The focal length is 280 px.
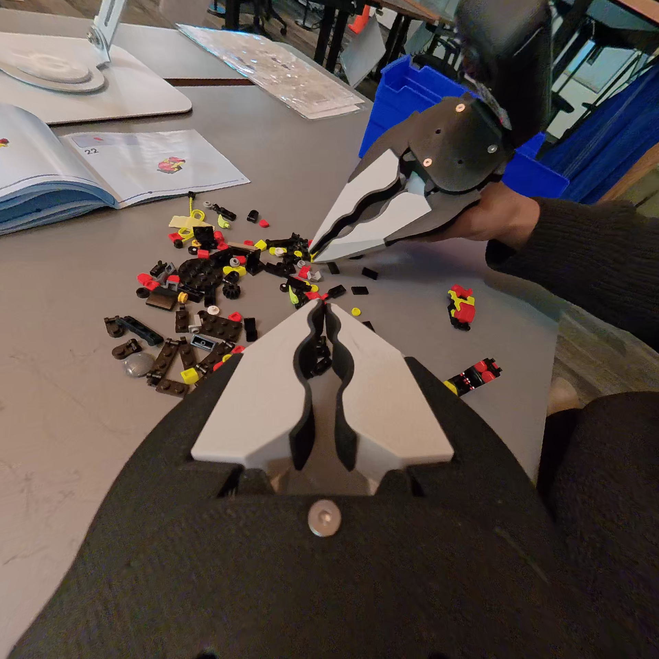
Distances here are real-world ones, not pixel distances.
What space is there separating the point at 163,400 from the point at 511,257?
33.3 centimetres

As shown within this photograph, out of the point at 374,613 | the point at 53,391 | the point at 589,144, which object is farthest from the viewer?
the point at 589,144

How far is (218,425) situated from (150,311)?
15.6cm

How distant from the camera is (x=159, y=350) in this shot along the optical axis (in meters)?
0.18

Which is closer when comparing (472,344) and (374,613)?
(374,613)

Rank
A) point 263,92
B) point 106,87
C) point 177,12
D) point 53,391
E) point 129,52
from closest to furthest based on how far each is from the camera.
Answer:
point 53,391 → point 106,87 → point 129,52 → point 263,92 → point 177,12

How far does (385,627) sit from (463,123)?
26.3cm

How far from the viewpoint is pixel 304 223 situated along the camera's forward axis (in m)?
0.30

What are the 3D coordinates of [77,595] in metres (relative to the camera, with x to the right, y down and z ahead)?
(-0.040, 0.043, 0.044)

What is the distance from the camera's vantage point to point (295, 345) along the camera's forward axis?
10.0 centimetres

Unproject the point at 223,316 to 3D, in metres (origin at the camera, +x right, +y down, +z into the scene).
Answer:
(-0.078, -0.009, 0.205)

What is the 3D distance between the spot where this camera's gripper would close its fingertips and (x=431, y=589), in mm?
124

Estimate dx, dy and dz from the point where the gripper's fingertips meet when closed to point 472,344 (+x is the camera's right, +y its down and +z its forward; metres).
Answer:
(0.145, 0.029, 0.127)

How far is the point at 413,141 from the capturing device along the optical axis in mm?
209

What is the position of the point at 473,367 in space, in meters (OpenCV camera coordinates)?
(0.116, 0.031, 0.223)

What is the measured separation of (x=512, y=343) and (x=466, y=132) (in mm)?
213

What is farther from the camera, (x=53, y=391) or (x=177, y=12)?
(x=177, y=12)

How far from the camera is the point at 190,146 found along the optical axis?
0.30 metres

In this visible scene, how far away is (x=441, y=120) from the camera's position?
0.20 meters

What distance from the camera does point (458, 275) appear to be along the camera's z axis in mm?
342

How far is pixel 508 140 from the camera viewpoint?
19.2cm

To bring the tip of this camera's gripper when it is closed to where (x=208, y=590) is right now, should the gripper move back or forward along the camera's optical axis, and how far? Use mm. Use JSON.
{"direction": "back", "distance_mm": 111}

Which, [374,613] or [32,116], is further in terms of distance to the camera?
[32,116]

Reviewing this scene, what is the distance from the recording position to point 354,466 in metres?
0.08

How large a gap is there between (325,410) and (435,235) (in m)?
0.18

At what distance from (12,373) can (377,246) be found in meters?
0.24

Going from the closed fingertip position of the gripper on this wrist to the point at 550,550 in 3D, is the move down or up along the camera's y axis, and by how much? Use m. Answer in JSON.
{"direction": "down", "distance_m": 0.055}
